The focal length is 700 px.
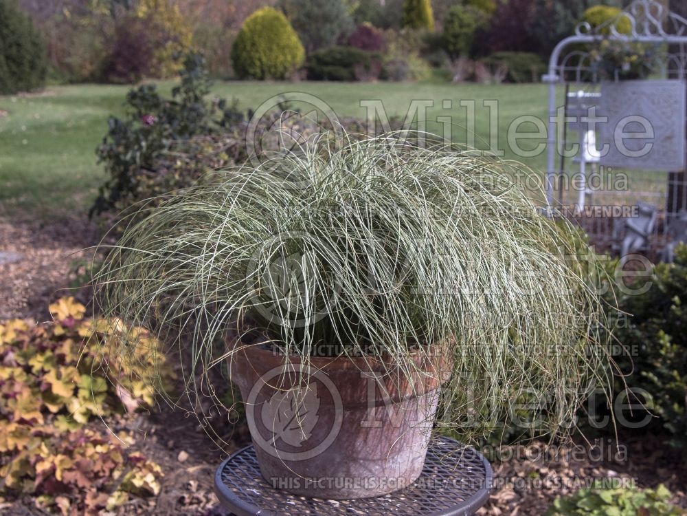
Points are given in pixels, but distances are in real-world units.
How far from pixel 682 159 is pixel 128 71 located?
1552cm

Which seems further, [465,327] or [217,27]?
[217,27]

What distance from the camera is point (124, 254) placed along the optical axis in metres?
1.99

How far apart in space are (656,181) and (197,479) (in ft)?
22.3

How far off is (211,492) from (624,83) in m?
4.45

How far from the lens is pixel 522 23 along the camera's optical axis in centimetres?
2208

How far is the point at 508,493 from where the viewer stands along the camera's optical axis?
105 inches

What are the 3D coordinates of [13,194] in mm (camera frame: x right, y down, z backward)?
(-3492, -672, -7441)

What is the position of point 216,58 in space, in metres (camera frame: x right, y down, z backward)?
(-3.71, -5.82, -20.59)

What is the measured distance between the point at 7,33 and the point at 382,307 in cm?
1510

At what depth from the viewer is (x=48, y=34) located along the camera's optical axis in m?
19.5

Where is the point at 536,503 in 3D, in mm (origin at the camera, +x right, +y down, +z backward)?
(718, 912, -2611)

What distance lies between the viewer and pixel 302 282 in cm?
160

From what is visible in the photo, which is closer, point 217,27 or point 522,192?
point 522,192

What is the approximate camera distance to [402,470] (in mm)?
1759

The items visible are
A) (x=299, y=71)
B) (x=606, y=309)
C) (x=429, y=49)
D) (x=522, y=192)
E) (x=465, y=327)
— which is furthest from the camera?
(x=429, y=49)

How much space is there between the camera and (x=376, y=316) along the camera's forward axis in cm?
156

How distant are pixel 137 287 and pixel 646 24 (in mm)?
5091

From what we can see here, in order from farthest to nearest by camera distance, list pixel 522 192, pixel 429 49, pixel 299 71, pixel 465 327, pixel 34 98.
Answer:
1. pixel 429 49
2. pixel 299 71
3. pixel 34 98
4. pixel 522 192
5. pixel 465 327

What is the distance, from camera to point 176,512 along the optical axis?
2.60m

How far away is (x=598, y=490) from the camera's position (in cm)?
207

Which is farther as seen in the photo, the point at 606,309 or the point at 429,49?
the point at 429,49

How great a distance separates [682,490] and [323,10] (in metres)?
23.0
